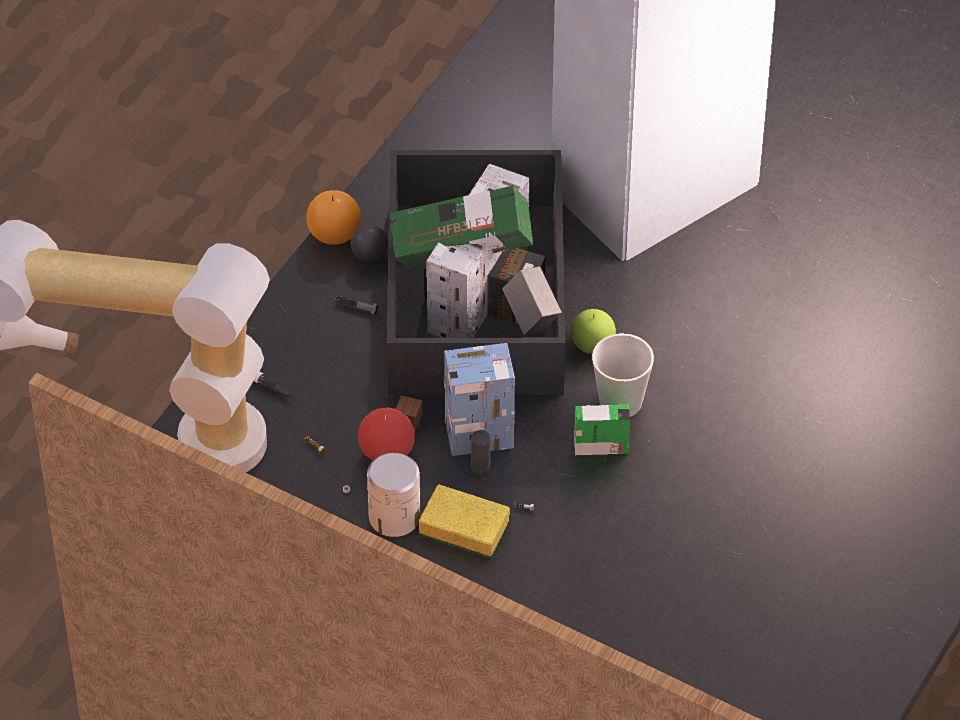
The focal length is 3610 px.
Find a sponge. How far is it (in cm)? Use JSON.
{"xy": [464, 521], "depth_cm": 515.5}
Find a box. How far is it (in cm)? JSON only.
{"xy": [479, 396], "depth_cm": 517.6}
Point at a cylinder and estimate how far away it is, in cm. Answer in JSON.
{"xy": [480, 451], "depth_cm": 521.3}
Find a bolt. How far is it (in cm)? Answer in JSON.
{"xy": [358, 304], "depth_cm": 544.2}
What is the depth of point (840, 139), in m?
5.671
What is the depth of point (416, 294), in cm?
546.6
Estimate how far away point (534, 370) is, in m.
5.304
